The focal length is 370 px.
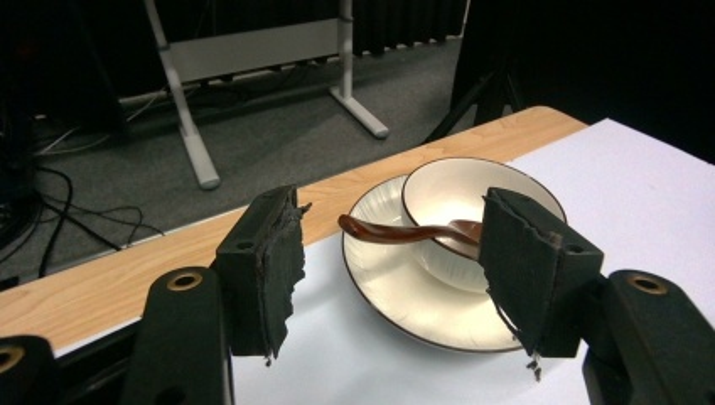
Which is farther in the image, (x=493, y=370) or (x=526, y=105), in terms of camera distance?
(x=526, y=105)

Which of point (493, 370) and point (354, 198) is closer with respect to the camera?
point (493, 370)

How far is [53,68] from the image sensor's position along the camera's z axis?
1325 millimetres

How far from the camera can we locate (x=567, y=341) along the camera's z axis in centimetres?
7.7

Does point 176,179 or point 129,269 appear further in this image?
point 176,179

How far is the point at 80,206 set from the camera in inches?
49.94

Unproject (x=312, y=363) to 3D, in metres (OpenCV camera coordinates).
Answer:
(-0.030, 0.108, 0.245)

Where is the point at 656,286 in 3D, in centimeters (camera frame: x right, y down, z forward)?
(5.4, 1.5, 6.6)

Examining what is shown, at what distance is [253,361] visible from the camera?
0.245 m

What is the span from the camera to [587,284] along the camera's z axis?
0.072 m

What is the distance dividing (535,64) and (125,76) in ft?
5.871

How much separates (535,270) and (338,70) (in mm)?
2257

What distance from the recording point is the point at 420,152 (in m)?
0.474

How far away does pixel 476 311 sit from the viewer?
0.266 meters

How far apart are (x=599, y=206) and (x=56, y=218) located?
4.963 feet

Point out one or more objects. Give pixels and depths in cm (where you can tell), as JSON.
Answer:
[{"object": "brown spoon", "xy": [397, 230]}, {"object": "white bowl", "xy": [439, 191], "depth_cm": 30.0}]

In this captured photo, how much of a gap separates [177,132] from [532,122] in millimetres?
1541

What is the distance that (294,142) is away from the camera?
1.594 metres
